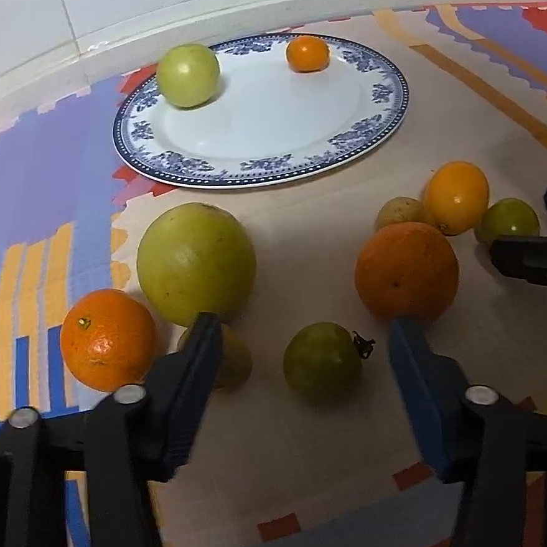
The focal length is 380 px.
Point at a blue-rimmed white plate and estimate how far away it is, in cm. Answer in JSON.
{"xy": [371, 140], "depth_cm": 21.5}
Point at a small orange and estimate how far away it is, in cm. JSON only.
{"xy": [308, 53], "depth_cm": 28.8}
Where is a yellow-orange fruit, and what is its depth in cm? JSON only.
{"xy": [455, 196], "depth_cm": 16.5}
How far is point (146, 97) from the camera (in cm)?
28.1
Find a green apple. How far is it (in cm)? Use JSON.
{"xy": [188, 75], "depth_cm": 25.1}
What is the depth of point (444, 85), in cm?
28.3
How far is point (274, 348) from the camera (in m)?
0.15
